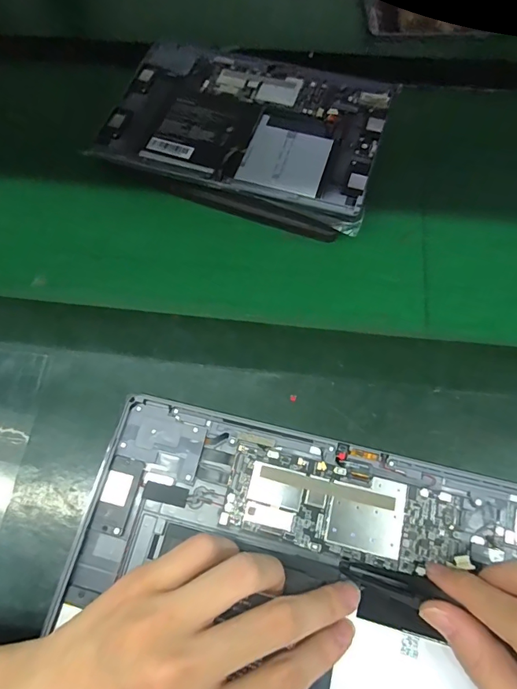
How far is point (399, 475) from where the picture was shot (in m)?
0.24

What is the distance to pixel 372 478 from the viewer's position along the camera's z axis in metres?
0.24

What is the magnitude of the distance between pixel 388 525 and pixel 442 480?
0.129 feet

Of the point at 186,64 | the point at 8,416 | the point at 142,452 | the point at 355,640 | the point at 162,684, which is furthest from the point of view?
the point at 186,64

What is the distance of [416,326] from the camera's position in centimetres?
33.6

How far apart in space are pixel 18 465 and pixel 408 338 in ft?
0.97

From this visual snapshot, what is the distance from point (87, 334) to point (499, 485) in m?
0.30

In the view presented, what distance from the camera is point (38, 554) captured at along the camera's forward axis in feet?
0.91

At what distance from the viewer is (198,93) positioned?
0.43 metres

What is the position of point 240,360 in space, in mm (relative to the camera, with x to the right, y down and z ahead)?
(-13, 12, 318)

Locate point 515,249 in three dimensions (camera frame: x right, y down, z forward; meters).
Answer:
(0.230, -0.085, 0.383)

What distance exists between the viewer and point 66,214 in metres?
0.38

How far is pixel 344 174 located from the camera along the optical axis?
37.8 cm

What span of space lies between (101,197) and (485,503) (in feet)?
1.22

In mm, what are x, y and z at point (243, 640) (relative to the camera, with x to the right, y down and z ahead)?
(-6, 117, 169)

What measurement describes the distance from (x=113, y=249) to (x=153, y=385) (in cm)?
13.7

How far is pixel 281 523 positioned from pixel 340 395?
0.351 ft

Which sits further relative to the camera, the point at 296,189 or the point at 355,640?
the point at 296,189

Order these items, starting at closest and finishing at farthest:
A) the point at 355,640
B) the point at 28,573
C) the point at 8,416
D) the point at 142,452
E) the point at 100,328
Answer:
1. the point at 355,640
2. the point at 142,452
3. the point at 28,573
4. the point at 8,416
5. the point at 100,328

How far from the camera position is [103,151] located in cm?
38.8

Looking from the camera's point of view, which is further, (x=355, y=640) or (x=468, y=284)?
(x=468, y=284)

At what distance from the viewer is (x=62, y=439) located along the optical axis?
0.995 ft

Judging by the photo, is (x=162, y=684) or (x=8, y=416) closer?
(x=162, y=684)
